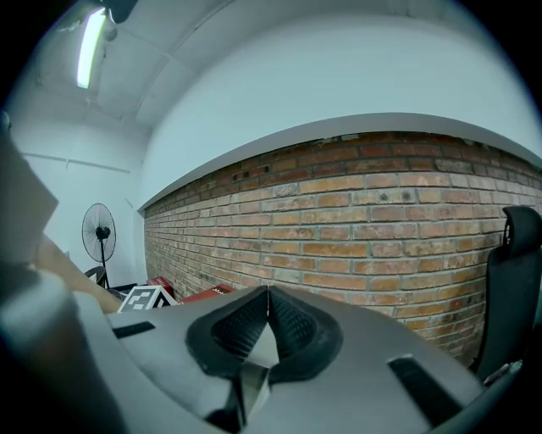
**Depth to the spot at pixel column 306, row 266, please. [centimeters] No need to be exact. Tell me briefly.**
About 45 centimeters from the camera.

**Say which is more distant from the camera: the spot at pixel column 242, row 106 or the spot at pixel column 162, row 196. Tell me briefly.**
Farther: the spot at pixel column 162, row 196

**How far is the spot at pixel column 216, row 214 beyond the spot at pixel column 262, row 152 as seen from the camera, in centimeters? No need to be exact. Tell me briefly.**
The gap is 19 centimeters.

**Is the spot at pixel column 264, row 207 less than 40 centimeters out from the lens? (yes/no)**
No

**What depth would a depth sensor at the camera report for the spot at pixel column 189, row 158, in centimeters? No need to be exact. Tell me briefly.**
Estimated at 64 centimeters.

